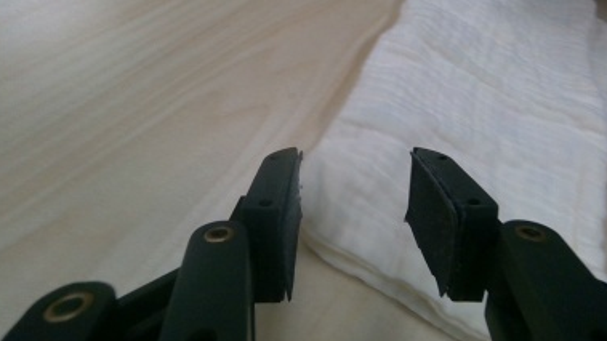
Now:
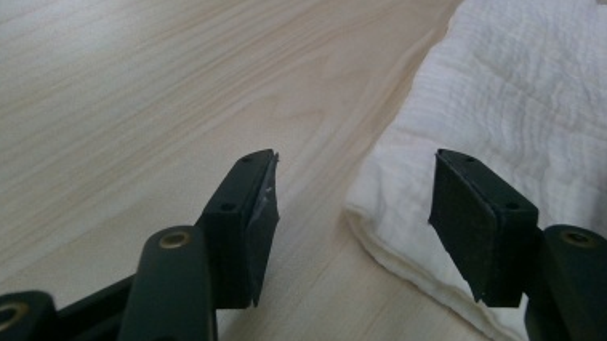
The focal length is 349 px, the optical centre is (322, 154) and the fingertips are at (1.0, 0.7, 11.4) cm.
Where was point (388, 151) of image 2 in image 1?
[333, 144]
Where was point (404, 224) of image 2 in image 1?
[347, 219]
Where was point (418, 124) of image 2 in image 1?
[364, 115]
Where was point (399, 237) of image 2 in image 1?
[342, 233]
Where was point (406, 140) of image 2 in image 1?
[351, 132]
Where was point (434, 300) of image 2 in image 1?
[382, 293]
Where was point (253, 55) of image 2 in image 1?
[194, 50]
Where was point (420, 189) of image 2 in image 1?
[364, 182]
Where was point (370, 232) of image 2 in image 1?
[311, 231]
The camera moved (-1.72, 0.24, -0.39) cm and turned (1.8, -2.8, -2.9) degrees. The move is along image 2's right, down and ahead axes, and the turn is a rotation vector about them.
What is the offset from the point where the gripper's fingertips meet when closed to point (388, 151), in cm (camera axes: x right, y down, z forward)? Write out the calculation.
Match in image 1: (333, 144)
Lens distortion: small
Corrected for the turn = (333, 144) rotated by (-1.8, 2.8, 2.9) degrees = (350, 156)
Shift in x = 350 − 388 = -38 px
Pixels from centre = 350 − 322 = 28 px
Depth = (focal length × move right − pixels from centre × move ahead) ÷ shift = (349 × (-1.72) − 28 × (-0.39)) ÷ (-38) = (-600.28 − (-10.92)) ÷ (-38) = -589.36 ÷ (-38) = 15.5 cm
Right of the camera = (x − centre x) × depth ÷ focal length = (388 − 322) × 15.5 ÷ 349 = 2.9 cm
Down from the camera = (y − centre y) × depth ÷ focal length = (151 − 154) × 15.5 ÷ 349 = -0.1 cm
Offset = (right, down, depth) − fingertips = (2.9, -0.1, 15.5) − (1.0, 0.7, 11.4) = (1.9, -0.8, 4.1) cm
Would closing now pinch that exact spot? no
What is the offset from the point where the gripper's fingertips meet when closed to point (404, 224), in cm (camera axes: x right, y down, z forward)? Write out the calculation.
Match in image 1: (347, 219)
Lens distortion: small
Corrected for the turn = (347, 219) rotated by (-1.8, 2.8, 2.9) degrees = (361, 232)
Shift in x = 361 − 404 = -43 px
Pixels from centre = 361 − 322 = 39 px
Depth = (focal length × move right − pixels from centre × move ahead) ÷ shift = (349 × (-1.72) − 39 × (-0.39)) ÷ (-43) = (-600.28 − (-15.21)) ÷ (-43) = -585.07 ÷ (-43) = 13.6 cm
Right of the camera = (x − centre x) × depth ÷ focal length = (404 − 322) × 13.6 ÷ 349 = 3.2 cm
Down from the camera = (y − centre y) × depth ÷ focal length = (224 − 154) × 13.6 ÷ 349 = 2.7 cm
Offset = (right, down, depth) − fingertips = (3.2, 2.7, 13.6) − (1.0, 0.7, 11.4) = (2.2, 2.0, 2.2) cm
Would closing now pinch that exact spot? no
